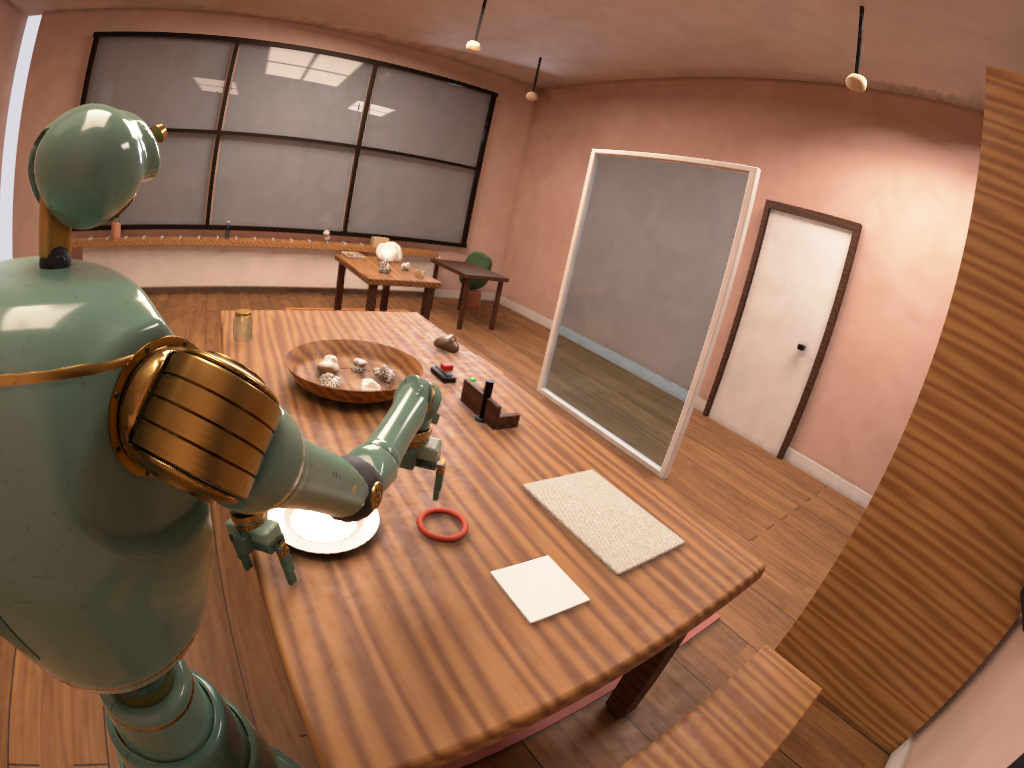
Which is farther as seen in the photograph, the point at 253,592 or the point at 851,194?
the point at 851,194

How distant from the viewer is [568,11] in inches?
137.74

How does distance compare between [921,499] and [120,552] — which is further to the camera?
[921,499]

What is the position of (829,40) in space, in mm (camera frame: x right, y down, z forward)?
(2428, -2626, 2433)

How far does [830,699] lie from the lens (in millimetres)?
1435

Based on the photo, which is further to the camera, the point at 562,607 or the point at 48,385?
the point at 562,607

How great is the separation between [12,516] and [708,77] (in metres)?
5.856

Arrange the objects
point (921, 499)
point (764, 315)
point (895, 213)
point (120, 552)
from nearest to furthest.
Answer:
point (120, 552)
point (921, 499)
point (895, 213)
point (764, 315)

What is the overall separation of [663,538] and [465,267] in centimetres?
510.8

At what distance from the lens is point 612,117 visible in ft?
17.761

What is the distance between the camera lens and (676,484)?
3.148 meters

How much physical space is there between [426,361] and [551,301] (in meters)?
4.698

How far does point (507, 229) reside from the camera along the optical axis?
7.328 meters

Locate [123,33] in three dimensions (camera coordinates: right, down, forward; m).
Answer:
(-4.417, -3.985, 3.111)

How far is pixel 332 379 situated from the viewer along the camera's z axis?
157.4cm

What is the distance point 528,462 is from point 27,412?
134.0 cm

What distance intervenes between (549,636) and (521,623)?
61mm

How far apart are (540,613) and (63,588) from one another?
32.42 inches

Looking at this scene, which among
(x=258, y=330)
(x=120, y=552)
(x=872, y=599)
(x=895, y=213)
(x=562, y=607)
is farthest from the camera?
(x=895, y=213)

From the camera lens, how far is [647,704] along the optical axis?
146.9 cm

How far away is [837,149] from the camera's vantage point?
3248 mm

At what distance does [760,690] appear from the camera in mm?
1050

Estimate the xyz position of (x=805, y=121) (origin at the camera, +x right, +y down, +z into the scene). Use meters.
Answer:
(2.749, -2.458, 3.445)
